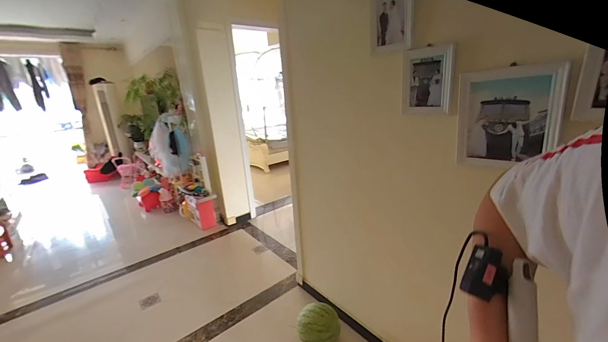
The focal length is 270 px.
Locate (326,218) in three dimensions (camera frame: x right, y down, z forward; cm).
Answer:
(15.2, 32.5, 181.8)

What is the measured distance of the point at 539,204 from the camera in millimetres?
323

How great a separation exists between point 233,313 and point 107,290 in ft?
3.63

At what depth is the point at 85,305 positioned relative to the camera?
2.01 metres

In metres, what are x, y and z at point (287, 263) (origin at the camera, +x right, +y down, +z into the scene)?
(-0.151, 0.857, 2.469)

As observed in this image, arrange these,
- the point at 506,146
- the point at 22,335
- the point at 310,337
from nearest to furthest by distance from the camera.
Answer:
1. the point at 506,146
2. the point at 310,337
3. the point at 22,335

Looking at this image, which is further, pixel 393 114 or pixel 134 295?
pixel 134 295

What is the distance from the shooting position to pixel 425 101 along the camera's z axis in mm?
1013

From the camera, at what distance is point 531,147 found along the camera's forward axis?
78.6 centimetres

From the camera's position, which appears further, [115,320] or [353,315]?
[115,320]

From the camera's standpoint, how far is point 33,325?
5.984ft

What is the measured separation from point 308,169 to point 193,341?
4.156 ft

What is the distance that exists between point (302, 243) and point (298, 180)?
1.666 feet

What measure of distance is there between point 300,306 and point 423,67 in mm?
1606

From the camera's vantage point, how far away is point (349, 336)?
1539mm

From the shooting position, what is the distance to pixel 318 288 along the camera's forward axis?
6.168ft

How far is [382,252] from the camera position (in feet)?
5.61

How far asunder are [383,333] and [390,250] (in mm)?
466

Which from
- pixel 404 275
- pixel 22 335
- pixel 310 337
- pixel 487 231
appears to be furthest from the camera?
pixel 22 335

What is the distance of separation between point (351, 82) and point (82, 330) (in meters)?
2.53

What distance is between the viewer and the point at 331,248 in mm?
1884

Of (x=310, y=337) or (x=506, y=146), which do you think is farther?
(x=310, y=337)

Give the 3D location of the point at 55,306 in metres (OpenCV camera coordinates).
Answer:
(-1.809, 0.985, 1.940)
